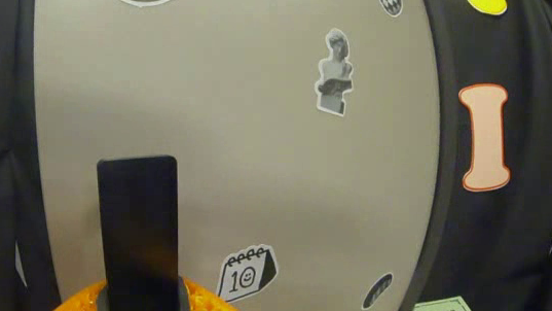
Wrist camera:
farther one between the handle at (139, 250) and the door at (249, 107): the door
farther target (point (57, 85), point (180, 88)): point (180, 88)
the handle at (139, 250) distance from the door at (249, 107): 116 millimeters
Euclidean distance point (268, 208) to point (284, 62): 108 millimeters
farther from camera (point (284, 62) vs point (158, 135)): point (284, 62)
true distance point (154, 261) to point (180, 88): 105 millimeters
camera depth of point (262, 101): 204 millimeters
farther target (point (154, 261), point (268, 208)): point (268, 208)
